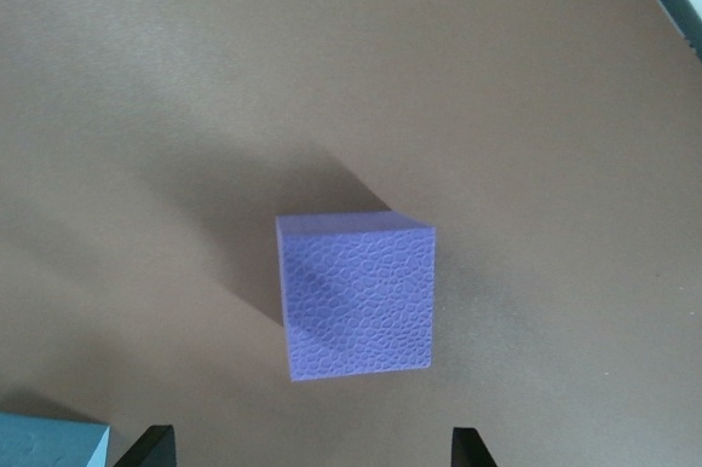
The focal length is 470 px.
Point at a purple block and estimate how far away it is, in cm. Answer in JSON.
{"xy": [356, 271], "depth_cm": 18.7}
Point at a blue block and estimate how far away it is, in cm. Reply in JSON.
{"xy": [12, 460], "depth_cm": 20.7}
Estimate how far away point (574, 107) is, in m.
0.245
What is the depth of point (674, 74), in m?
0.249
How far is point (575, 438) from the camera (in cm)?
30.3
